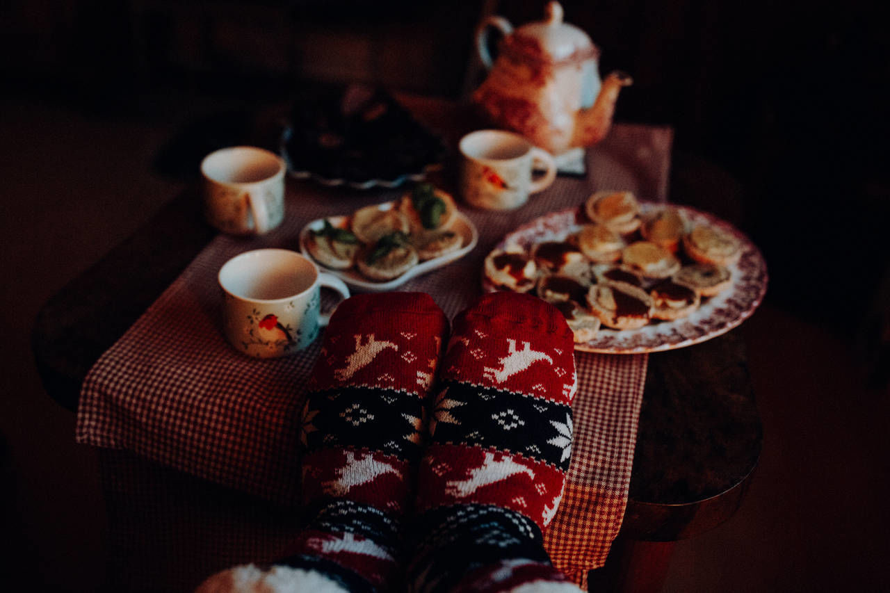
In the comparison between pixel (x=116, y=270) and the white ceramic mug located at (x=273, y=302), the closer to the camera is the white ceramic mug located at (x=273, y=302).
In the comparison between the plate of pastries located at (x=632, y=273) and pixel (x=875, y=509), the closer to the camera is the plate of pastries located at (x=632, y=273).
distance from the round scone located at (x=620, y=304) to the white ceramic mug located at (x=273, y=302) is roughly 31 cm
